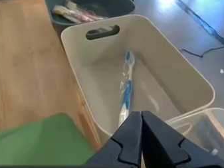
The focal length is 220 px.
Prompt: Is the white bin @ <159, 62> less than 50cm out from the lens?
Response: yes

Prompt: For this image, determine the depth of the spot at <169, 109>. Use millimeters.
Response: 309mm

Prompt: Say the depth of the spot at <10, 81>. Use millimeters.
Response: 352mm

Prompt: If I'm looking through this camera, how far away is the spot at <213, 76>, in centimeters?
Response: 155.8cm

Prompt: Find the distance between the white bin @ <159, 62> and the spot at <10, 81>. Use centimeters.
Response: 24.0cm

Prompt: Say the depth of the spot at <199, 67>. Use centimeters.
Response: 162.6cm

